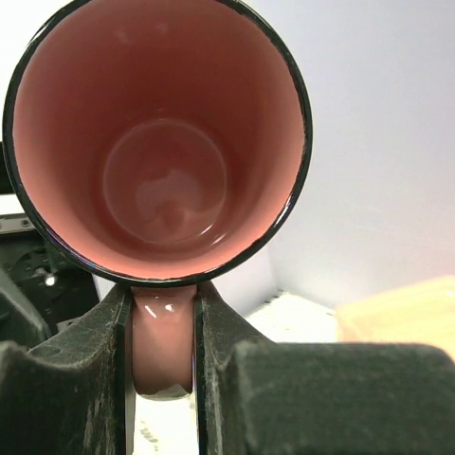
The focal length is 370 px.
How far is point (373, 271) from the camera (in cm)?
72.0
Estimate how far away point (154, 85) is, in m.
0.133
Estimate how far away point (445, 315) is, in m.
0.473
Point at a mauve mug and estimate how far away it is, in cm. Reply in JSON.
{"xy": [158, 118], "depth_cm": 14.8}
